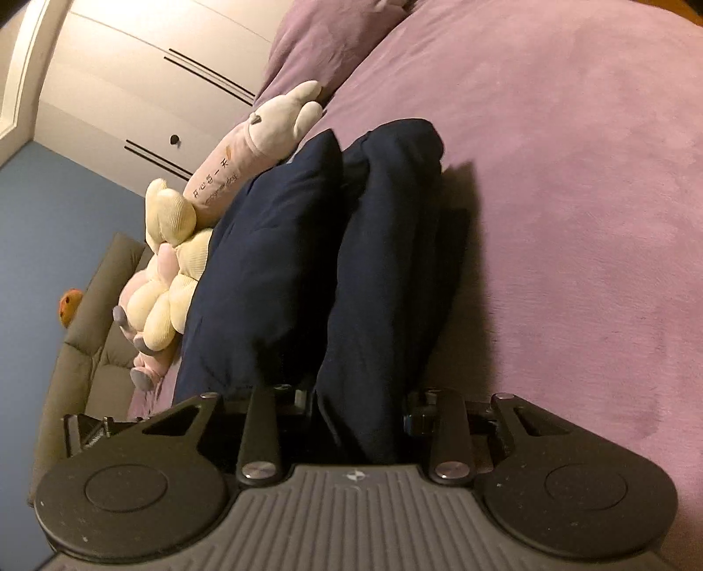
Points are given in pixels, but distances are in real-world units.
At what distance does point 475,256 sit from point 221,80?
7.466 ft

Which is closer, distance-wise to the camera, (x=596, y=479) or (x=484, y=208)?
(x=596, y=479)

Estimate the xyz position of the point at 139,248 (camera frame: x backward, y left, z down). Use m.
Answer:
(-1.796, 1.418, -0.307)

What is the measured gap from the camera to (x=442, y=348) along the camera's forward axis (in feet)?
0.56

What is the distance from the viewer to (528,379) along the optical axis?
4.84 inches

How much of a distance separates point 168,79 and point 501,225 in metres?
2.42

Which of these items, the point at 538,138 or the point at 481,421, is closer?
the point at 481,421

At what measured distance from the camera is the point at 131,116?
1707mm

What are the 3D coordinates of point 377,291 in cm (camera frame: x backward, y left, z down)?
(-12.1, -0.8, -0.2)

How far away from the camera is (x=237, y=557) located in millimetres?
34

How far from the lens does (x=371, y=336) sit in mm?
115

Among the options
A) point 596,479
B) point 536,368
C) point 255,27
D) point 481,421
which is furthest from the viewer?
point 255,27

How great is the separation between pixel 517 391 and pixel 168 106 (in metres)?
2.53

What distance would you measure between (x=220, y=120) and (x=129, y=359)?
1.66m

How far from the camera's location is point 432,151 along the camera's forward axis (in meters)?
0.16

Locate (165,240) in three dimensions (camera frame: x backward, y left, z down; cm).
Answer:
(-86.0, 57.6, -16.6)

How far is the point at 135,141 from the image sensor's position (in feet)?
6.16

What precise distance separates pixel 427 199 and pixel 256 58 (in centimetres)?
218.6

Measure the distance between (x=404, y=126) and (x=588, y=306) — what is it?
13.0 cm

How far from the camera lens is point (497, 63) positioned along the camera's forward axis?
22.4 cm

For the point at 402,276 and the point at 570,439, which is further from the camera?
the point at 402,276

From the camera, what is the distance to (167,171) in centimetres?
214.1

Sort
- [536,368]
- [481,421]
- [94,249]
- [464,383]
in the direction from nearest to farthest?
[481,421], [536,368], [464,383], [94,249]
